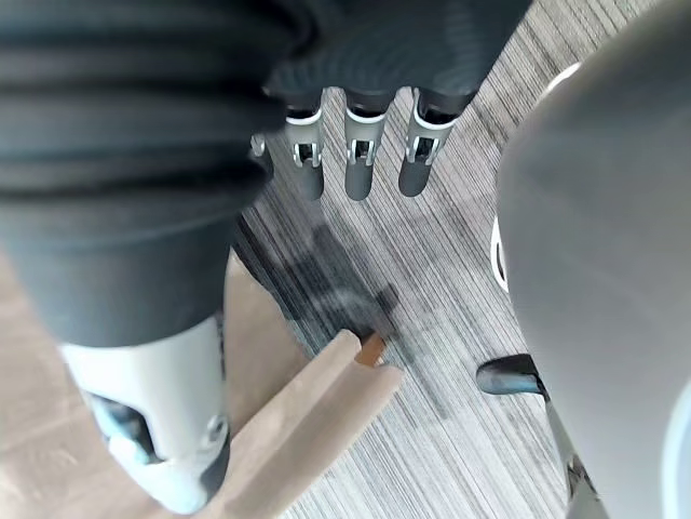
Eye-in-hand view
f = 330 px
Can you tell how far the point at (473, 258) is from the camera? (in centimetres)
~59.8cm
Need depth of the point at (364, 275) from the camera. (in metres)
~0.673m
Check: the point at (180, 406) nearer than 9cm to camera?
Yes
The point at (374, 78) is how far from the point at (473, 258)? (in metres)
~0.579m
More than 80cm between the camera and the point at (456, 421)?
No
